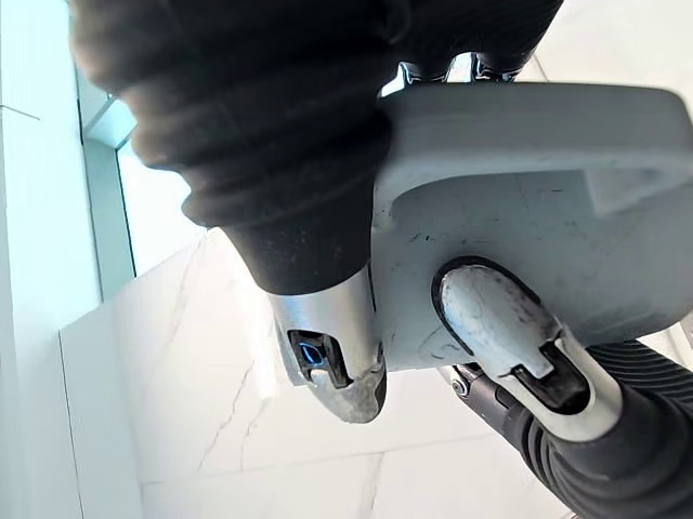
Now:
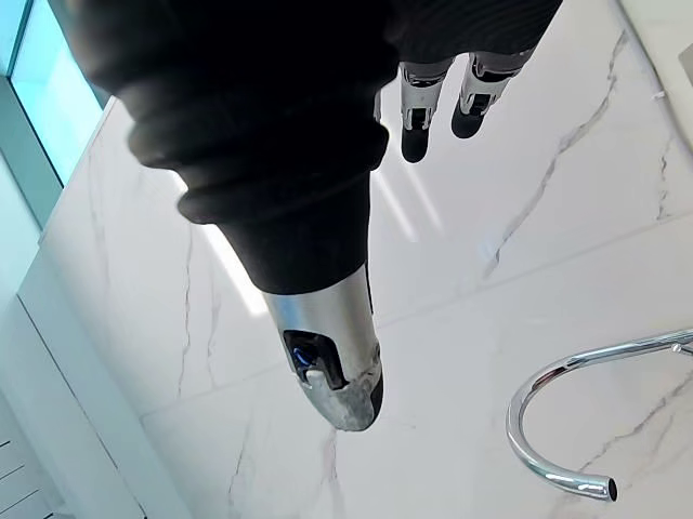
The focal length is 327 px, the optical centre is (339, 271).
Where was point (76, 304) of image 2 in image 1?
[122, 354]
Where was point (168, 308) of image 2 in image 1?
[222, 381]
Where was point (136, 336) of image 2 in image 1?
[176, 399]
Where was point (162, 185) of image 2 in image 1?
hidden
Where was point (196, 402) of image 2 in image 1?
[216, 481]
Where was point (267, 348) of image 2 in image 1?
[311, 441]
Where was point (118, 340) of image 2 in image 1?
[154, 398]
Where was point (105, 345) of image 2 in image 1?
[136, 400]
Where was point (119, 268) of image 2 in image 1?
[187, 334]
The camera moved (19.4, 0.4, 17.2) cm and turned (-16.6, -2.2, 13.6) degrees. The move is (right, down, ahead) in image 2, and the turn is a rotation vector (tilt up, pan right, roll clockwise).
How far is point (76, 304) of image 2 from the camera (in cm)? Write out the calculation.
Same point in image 1: (122, 354)
Lens distortion: small
With the camera's turn undone = (122, 354) rotated by (16.6, 2.2, -13.6) degrees = (162, 301)
Shift in x = 162 - 76 = 86 px
Pixels from centre = 162 - 339 = -177 px
Depth = (focal length * move right - pixels from centre * move ahead) / shift = (327 * 19.4 - (-177) * 17.2) / 86 = (6343.8 - (-3044.4)) / 86 = 9388.2 / 86 = 109.2 cm
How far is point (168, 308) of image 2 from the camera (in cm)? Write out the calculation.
Same point in image 1: (222, 381)
Lens distortion: small
With the camera's turn undone = (222, 381) rotated by (16.6, 2.2, -13.6) degrees = (259, 303)
Shift in x = 259 - 168 = 91 px
Pixels from centre = 259 - 339 = -80 px
Depth = (focal length * move right - pixels from centre * move ahead) / shift = (327 * 19.4 - (-80) * 17.2) / 91 = (6343.8 - (-1376)) / 91 = 7719.8 / 91 = 84.8 cm
